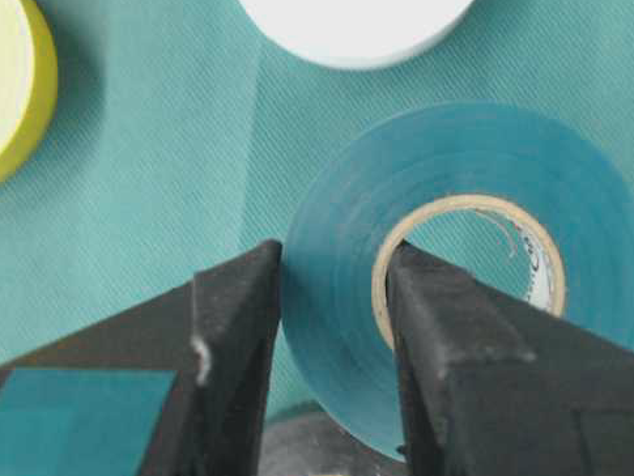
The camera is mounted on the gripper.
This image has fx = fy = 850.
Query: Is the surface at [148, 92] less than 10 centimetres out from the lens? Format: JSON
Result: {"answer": false}
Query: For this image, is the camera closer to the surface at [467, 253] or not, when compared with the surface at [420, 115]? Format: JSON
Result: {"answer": false}
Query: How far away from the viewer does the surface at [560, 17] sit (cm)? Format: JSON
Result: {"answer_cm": 24.1}
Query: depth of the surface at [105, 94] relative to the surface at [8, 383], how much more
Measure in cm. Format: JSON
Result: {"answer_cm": 16.0}
